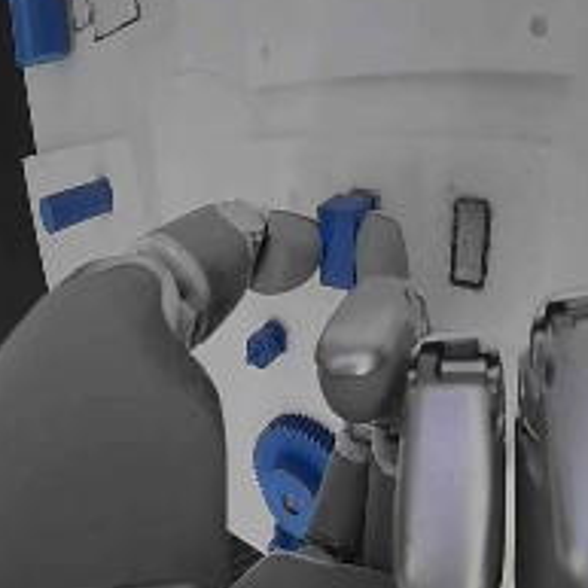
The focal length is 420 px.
Between point (272, 193) and point (455, 196), the greater distance from the camera belongs to point (272, 193).
Between point (47, 211) and point (507, 68), the greater distance from the camera belongs to point (47, 211).
Looking through the camera, point (315, 290) is about 0.166 m away.
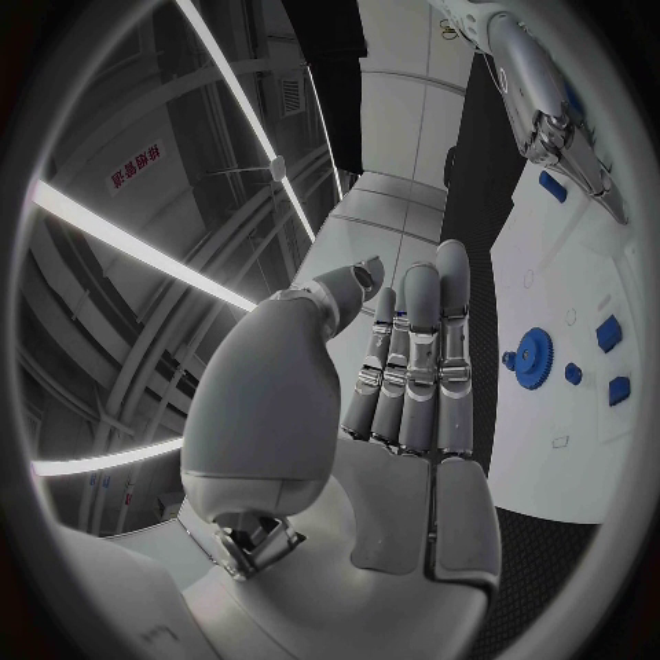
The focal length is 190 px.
Between point (476, 168) and point (404, 222), the greater distance from the camera belongs to point (404, 222).
Between point (384, 223) and point (250, 173), the greater distance from the camera belongs to point (250, 173).
Looking through the camera, point (294, 132) is about 2.554 m away.
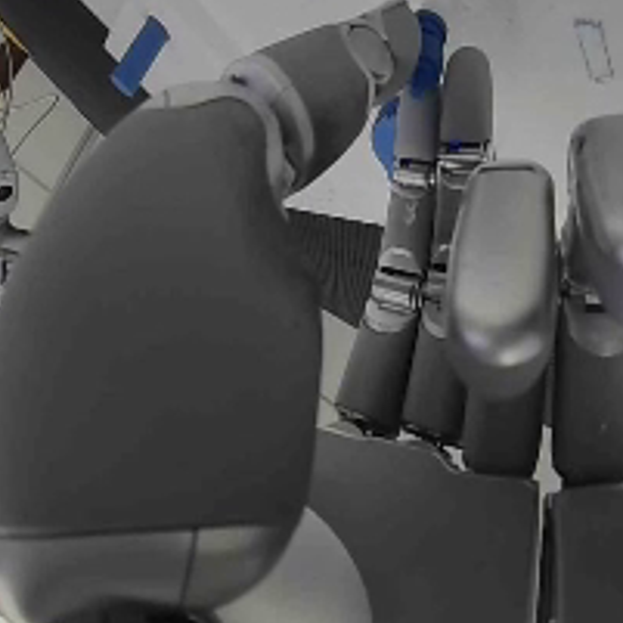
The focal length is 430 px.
Between point (206, 10) and point (441, 10), the greater distance from the camera belongs to point (206, 10).
Between point (621, 10) and point (150, 7), the greater distance from the camera belongs to point (150, 7).
Looking through the camera, point (599, 48) is about 0.092 m away.
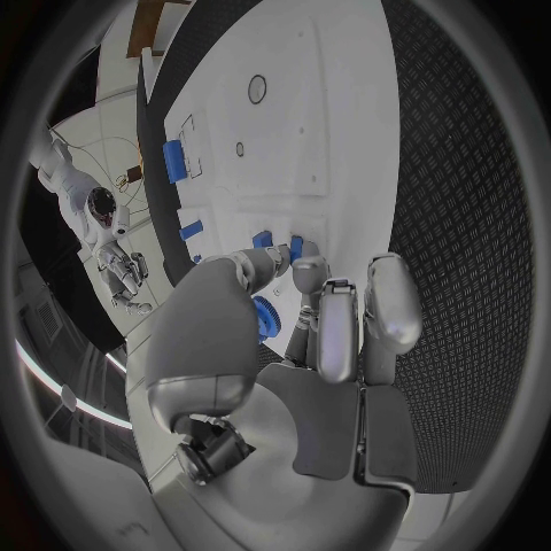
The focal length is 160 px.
Between point (361, 145) and point (274, 163), the greater distance from the camera belongs to point (274, 163).
Between point (251, 133) and point (296, 310), the greater distance from the camera belongs to point (296, 310).
Looking through the camera, point (301, 201) is about 0.126 m away.
